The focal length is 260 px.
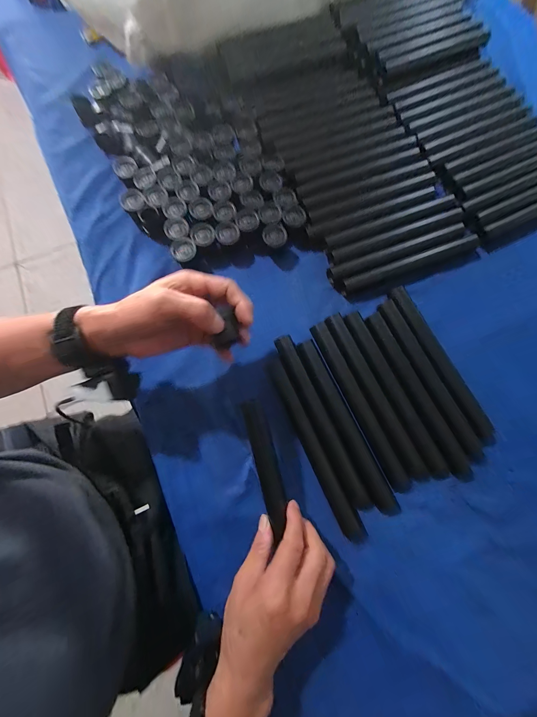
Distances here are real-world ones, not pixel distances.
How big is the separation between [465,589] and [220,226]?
55.9 centimetres

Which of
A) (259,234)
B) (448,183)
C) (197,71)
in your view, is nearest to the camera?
(259,234)

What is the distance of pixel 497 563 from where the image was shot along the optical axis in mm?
310

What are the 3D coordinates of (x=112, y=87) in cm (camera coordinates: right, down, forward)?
(-27.4, -47.7, 46.2)

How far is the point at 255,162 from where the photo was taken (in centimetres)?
42.0

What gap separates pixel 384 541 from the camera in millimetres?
317

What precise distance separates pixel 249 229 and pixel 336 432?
31.8 cm

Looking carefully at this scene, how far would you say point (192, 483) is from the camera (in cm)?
33.5

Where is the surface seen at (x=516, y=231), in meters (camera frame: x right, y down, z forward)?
(0.392, -0.201, 0.413)

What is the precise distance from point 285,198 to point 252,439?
14.17 inches

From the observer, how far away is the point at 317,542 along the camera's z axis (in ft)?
0.888

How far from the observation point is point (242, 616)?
239mm

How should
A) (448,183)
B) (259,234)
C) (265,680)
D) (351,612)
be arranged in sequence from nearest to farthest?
(265,680)
(351,612)
(259,234)
(448,183)

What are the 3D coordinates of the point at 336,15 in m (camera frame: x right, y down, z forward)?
(0.128, -0.648, 0.495)

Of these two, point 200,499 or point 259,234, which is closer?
point 200,499

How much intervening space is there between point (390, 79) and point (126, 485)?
0.828 meters

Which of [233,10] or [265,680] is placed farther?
[233,10]

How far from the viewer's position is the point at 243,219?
1.287ft

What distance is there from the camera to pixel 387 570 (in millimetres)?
307

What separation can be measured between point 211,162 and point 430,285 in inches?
15.62

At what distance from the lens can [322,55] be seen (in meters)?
0.490

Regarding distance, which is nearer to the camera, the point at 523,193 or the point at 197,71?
the point at 523,193

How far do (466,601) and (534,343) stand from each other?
35.0 cm
